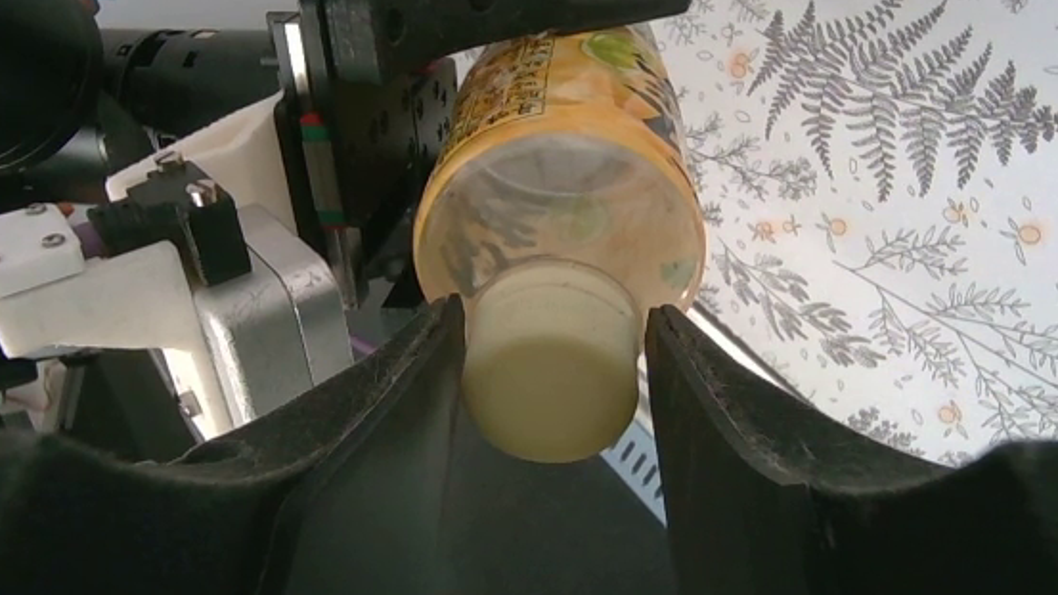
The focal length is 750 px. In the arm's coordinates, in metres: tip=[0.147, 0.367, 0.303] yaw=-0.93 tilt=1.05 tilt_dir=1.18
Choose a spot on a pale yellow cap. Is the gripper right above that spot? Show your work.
Pale yellow cap: at (553, 328)
Going straight down, the gripper lands at: (551, 315)
Gap right in the picture: about 0.015 m
Gap up in the picture: about 0.001 m
Picture right, in the arm's axes = (cos(yaw), sin(yaw)) = (cos(-0.93), sin(-0.93)) = (0.598, -0.802)
Picture up, in the arm's axes = (-sin(yaw), cos(yaw)) = (0.802, 0.598)
Move = gap right * picture right + gap up * picture up = 0.015 * (0.598, -0.802) + 0.001 * (0.802, 0.598) = (0.010, -0.011) m
Target = tip + move = (0.147, 0.367) + (0.010, -0.011) = (0.157, 0.356) m
Length of the move = sqrt(0.010^2 + (-0.011)^2) = 0.015 m
Lined up (within 0.02 m)? 0.015 < 0.02, so yes
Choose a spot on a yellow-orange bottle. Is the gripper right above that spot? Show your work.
Yellow-orange bottle: at (559, 217)
Going straight down, the gripper lands at: (551, 315)
Gap right in the picture: about -0.004 m
Gap up in the picture: about 0.019 m
Picture right, in the arm's axes = (cos(yaw), sin(yaw)) = (cos(-0.93), sin(-0.93)) = (0.598, -0.802)
Picture up, in the arm's axes = (-sin(yaw), cos(yaw)) = (0.802, 0.598)
Move = gap right * picture right + gap up * picture up = -0.004 * (0.598, -0.802) + 0.019 * (0.802, 0.598) = (0.013, 0.015) m
Target = tip + move = (0.147, 0.367) + (0.013, 0.015) = (0.160, 0.382) m
Length of the move = sqrt(0.013^2 + 0.015^2) = 0.01985 m
Lined up (within 0.02 m)? 0.01985 < 0.02, so yes
